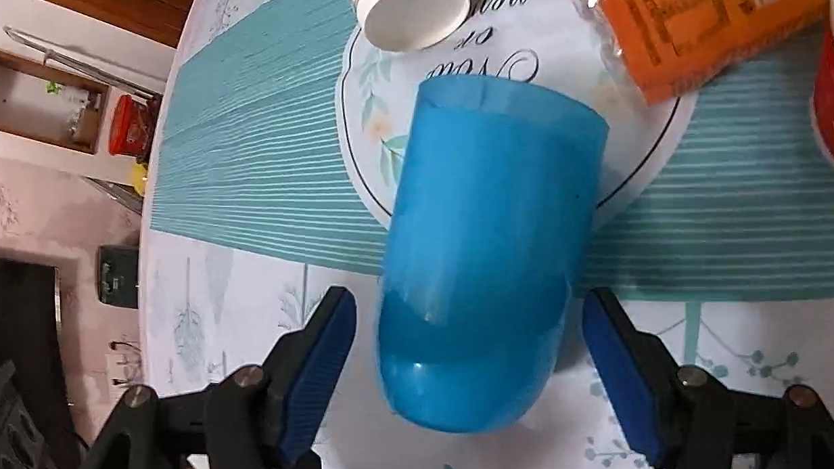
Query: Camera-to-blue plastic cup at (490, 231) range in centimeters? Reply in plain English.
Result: The depth of the blue plastic cup at (490, 231) is 10.3 cm.
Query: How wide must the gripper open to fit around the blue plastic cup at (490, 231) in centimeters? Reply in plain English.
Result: From the image, the width of the blue plastic cup at (490, 231) is estimated at 5.6 cm.
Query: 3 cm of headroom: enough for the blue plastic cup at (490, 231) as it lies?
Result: no
